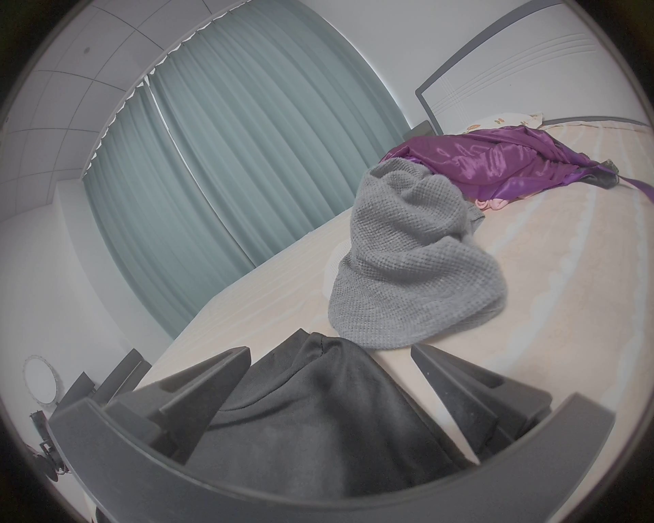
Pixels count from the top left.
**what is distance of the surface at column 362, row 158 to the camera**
The surface at column 362, row 158 sits about 1.232 m away.

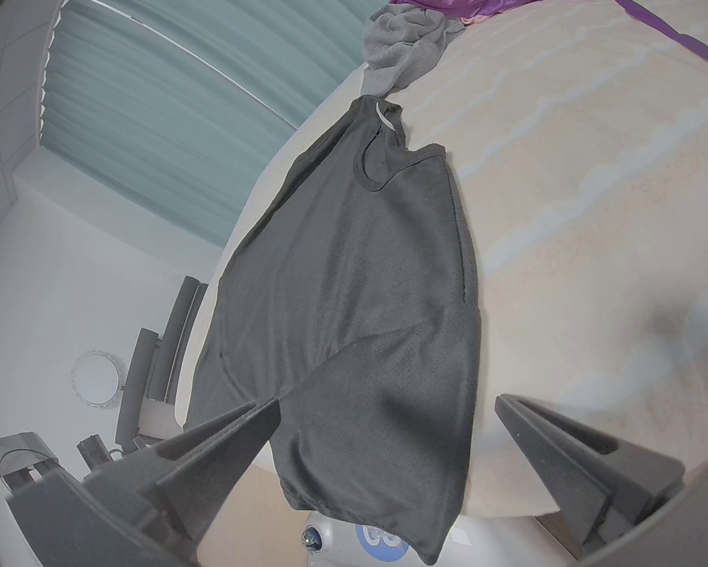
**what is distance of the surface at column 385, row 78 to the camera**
The surface at column 385, row 78 sits about 0.306 m away.

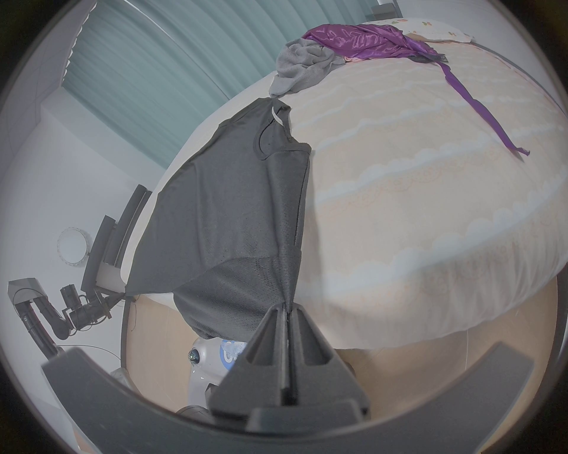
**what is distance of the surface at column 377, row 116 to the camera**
The surface at column 377, row 116 sits about 0.144 m away.

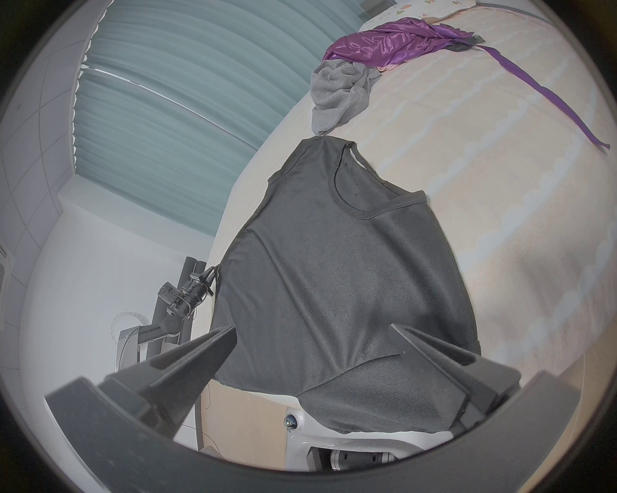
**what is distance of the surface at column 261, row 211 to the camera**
The surface at column 261, row 211 sits about 0.461 m away.

